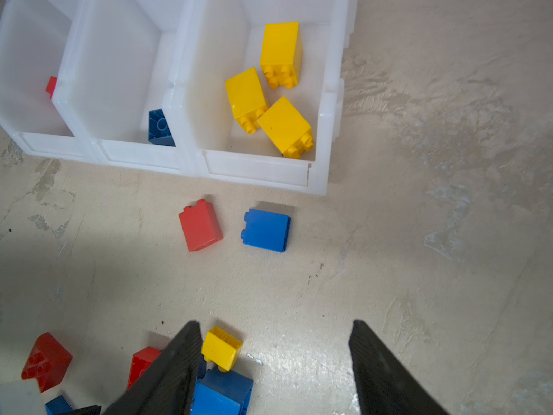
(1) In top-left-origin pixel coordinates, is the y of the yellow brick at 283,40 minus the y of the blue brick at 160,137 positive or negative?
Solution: Negative
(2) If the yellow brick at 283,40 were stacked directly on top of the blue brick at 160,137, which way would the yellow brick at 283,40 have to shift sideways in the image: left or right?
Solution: Left
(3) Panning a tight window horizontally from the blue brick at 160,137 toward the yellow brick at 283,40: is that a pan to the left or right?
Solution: Right
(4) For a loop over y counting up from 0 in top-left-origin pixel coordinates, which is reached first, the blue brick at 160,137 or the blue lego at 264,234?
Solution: The blue brick
